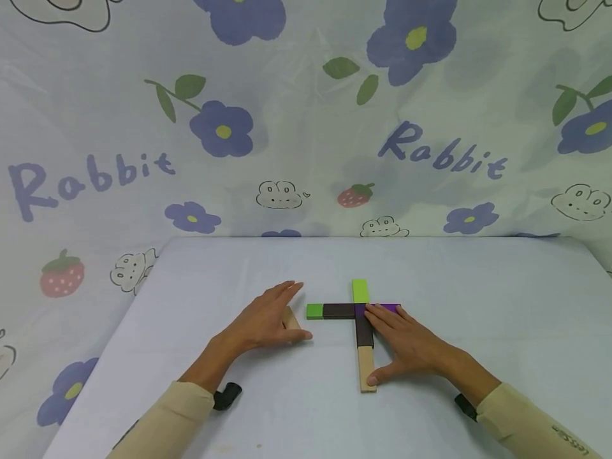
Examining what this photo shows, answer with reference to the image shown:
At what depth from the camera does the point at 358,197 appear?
0.605 meters

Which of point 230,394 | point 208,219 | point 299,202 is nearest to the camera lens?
point 230,394

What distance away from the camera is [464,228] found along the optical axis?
26.40 inches

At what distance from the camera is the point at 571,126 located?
452mm

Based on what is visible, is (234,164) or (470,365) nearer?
(470,365)

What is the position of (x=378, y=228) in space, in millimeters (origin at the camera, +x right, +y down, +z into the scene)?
(171, -3, 688)

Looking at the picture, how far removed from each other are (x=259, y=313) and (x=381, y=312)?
8.43 inches

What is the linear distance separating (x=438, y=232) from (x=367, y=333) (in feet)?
1.089

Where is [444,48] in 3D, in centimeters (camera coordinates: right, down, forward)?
(18.3, -26.7, 37.7)

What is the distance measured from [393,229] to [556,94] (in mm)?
400

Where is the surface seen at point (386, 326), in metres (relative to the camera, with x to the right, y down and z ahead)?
(0.137, 0.184, 0.499)

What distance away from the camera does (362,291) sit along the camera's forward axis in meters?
0.588

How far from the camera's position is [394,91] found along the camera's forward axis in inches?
16.54

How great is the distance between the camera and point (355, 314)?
55.4 cm

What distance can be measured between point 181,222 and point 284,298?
34.7cm

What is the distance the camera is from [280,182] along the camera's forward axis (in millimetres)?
586

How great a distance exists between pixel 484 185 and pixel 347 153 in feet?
0.958

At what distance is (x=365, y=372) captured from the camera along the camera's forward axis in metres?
0.477

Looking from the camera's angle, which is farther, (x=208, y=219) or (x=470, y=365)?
(x=208, y=219)

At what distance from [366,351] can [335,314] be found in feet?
0.302

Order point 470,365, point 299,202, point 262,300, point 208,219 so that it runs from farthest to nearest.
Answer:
1. point 208,219
2. point 299,202
3. point 262,300
4. point 470,365

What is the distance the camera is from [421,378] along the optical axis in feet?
1.430

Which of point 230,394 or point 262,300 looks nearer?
point 230,394
